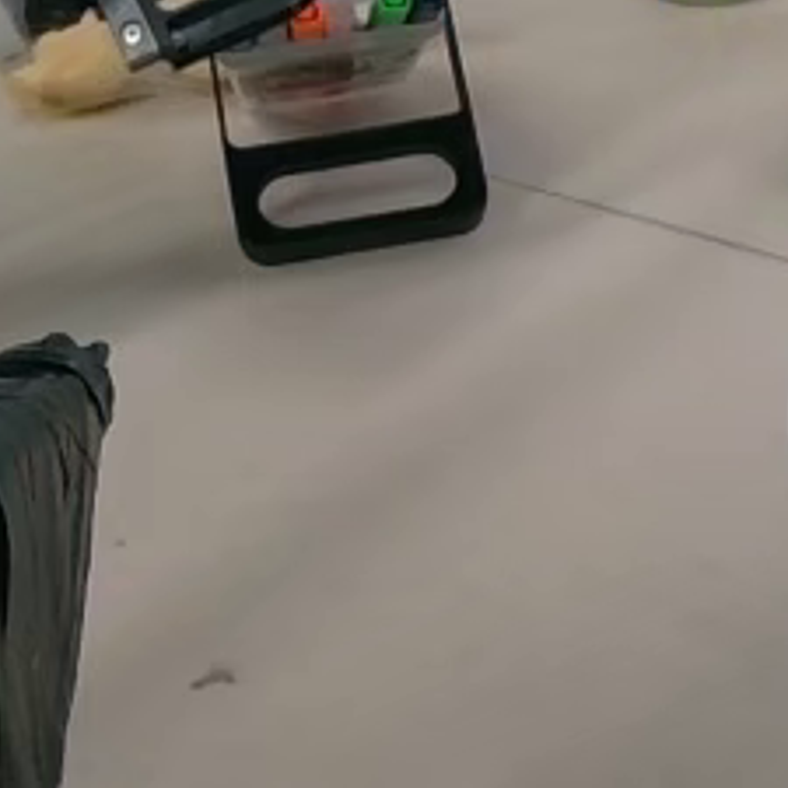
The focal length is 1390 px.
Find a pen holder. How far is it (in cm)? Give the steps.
Position in the image: (358, 92)
Edges: (218, 126), (462, 77)
Apparent span = √((462 − 218)² + (126 − 77)²) = 249 px
True span ≈ 7.6 cm
Depth = focal length × true span / apparent span = 1390 × 7.6 / 249 = 42.4 cm
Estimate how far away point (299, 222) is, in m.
0.429
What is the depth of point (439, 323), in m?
0.371
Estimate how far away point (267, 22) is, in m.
0.369
